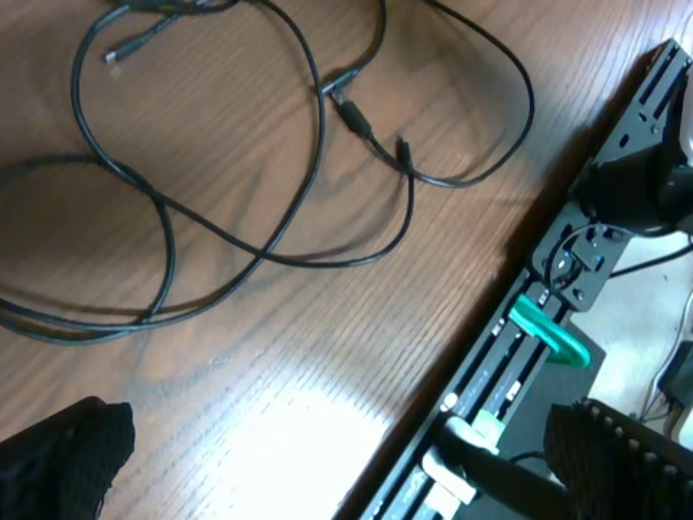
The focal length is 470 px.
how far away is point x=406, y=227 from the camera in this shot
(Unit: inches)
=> 15
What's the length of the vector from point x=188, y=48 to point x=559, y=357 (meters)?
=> 0.37
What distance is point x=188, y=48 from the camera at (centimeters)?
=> 34
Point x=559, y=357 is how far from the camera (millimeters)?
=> 379
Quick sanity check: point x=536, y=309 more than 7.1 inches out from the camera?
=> yes
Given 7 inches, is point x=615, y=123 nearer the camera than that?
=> no
